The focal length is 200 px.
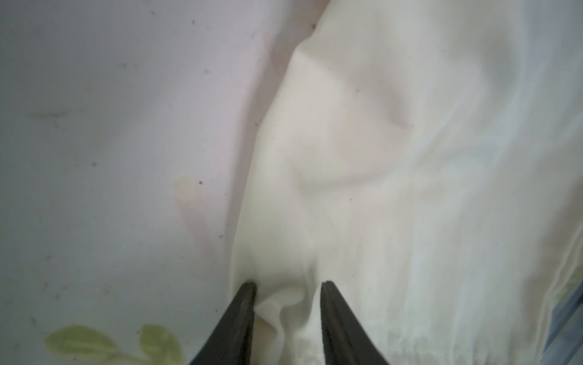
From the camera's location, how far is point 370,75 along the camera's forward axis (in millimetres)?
89

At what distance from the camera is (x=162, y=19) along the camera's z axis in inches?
3.21

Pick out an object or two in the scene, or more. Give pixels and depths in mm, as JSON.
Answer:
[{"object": "cloth", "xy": [378, 158], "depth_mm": 95}]

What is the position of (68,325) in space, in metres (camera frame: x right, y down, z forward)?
(-0.091, 0.058, 0.085)

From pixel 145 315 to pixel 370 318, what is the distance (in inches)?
4.35

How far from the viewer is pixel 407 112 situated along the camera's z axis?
0.302 feet

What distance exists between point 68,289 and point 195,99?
0.294ft

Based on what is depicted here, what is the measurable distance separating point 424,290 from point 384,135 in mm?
84

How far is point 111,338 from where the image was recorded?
0.292 feet

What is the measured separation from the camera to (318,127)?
0.297ft

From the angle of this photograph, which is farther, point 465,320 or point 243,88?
point 465,320

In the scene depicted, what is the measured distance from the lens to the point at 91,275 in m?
0.085

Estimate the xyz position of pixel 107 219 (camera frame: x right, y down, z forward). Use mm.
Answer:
(-74, 16, 84)

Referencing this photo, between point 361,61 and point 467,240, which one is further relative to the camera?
point 467,240

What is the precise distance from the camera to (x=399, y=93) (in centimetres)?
9.1

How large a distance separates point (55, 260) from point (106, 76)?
71mm

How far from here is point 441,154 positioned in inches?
4.00
